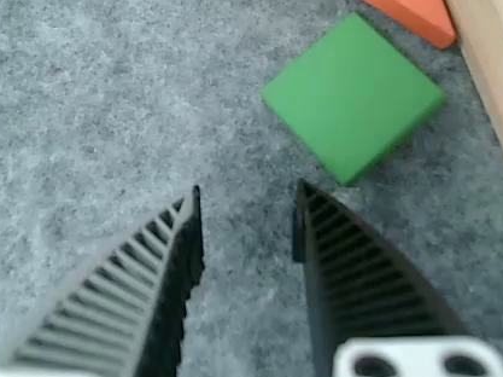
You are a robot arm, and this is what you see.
front-most of the grey desk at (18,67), the green square wooden block	The green square wooden block.
the green square wooden block width (real)	33 mm.
